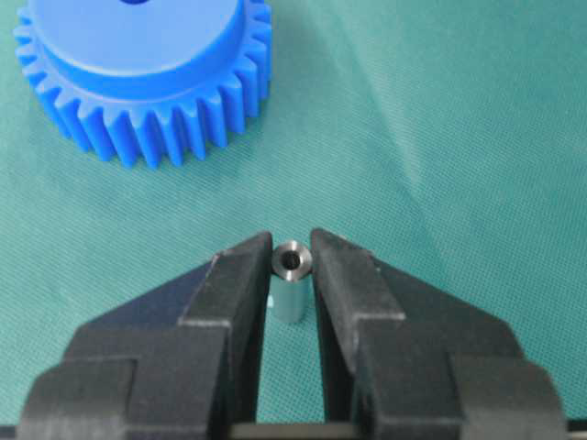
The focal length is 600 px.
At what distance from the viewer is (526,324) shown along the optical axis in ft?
0.611

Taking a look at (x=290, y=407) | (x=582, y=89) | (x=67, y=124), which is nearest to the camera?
(x=290, y=407)

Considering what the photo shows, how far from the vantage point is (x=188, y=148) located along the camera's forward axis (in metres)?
0.212

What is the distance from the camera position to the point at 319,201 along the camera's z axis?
0.670ft

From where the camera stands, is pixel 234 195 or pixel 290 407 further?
pixel 234 195

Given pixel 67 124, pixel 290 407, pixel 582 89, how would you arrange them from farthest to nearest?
pixel 582 89, pixel 67 124, pixel 290 407

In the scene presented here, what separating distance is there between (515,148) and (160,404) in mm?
180

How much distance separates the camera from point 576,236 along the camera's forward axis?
0.199 metres

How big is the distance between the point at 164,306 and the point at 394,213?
12.2cm

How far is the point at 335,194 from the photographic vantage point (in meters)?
0.205

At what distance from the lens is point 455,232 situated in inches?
7.85

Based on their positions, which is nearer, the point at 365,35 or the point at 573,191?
the point at 573,191

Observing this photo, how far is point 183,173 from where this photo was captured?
0.208 meters

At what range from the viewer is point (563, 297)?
19.0cm

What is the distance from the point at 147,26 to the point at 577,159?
155mm

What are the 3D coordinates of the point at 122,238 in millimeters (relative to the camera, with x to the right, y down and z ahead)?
(-55, 4, 197)

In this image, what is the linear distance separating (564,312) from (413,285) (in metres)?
0.107

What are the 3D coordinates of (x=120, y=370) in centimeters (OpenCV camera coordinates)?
(-2.2, 1.8, 7.6)

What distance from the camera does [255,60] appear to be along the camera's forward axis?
0.205 metres

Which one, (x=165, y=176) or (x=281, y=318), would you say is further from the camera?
(x=165, y=176)

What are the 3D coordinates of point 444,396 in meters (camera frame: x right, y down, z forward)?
(0.019, 0.021, 0.073)

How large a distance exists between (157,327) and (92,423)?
0.83 inches

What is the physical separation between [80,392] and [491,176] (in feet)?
0.562
